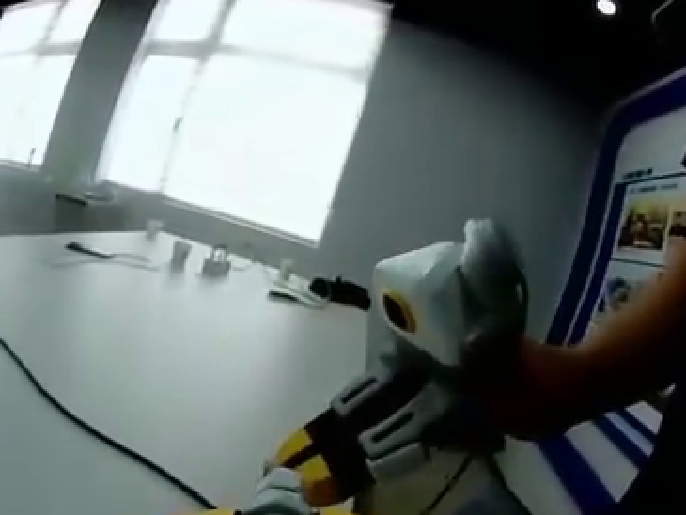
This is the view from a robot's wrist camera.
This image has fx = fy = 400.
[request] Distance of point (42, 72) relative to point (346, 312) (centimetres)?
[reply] 359.8 cm
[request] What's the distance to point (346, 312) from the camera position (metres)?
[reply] 1.548 m
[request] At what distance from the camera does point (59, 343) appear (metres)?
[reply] 0.501 m
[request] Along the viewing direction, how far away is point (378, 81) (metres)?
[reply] 2.376 m
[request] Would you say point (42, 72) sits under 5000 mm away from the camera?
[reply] Yes
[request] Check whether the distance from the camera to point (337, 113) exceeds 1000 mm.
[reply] Yes
